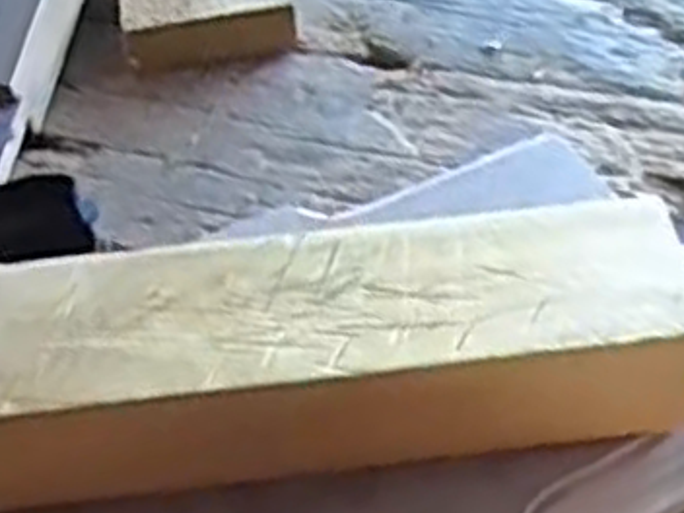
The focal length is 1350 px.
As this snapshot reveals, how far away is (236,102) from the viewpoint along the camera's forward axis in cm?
51.8

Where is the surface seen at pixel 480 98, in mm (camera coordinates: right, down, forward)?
(54, -61, 515)

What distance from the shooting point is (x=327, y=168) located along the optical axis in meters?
0.497

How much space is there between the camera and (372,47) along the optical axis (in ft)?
1.762

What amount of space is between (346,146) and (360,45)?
5.9cm

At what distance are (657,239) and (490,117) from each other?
0.148 m

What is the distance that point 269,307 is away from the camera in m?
0.363

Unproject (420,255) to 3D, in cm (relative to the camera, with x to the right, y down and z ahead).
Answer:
(2.2, 0.0, 37.1)

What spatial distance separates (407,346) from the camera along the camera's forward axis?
13.84 inches

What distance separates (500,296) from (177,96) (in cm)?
20.7

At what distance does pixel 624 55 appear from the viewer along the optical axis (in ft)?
1.732

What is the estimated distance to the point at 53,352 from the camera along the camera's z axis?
356 mm

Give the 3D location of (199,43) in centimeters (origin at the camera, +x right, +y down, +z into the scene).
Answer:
(-5.5, -8.3, 52.5)

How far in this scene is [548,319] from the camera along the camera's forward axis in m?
0.354

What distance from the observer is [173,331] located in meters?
0.360
